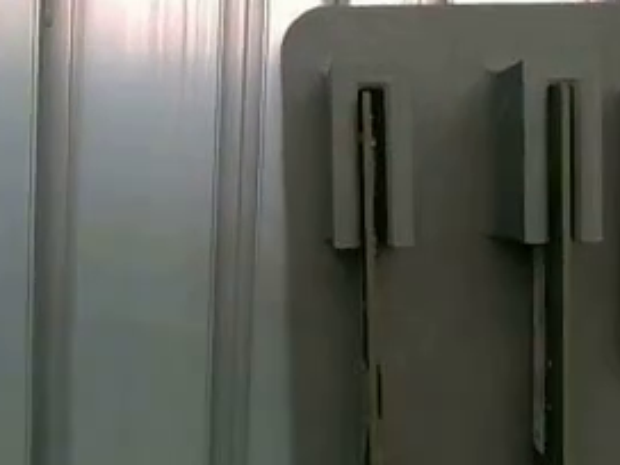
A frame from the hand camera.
the surface at (431, 347) depth = 19.2 centimetres
the surface at (276, 311) depth (from camera) = 19.9 centimetres
direct distance the surface at (609, 304)–the surface at (447, 393) = 4.0 centimetres
the surface at (447, 393) camera range = 19.3 centimetres
the surface at (42, 35) camera distance = 19.7 centimetres
the surface at (256, 185) distance to camera = 19.8 centimetres
the surface at (315, 74) camera distance = 18.9 centimetres
distance camera to the surface at (609, 304) = 19.2 centimetres
